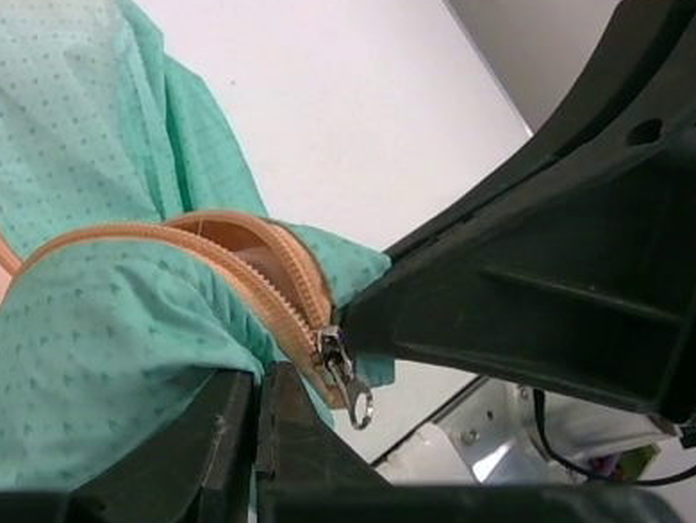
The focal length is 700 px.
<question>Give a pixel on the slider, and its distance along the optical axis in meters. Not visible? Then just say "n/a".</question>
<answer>331,345, 0.156 meters</answer>
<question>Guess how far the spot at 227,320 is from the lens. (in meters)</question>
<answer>0.144 meters</answer>
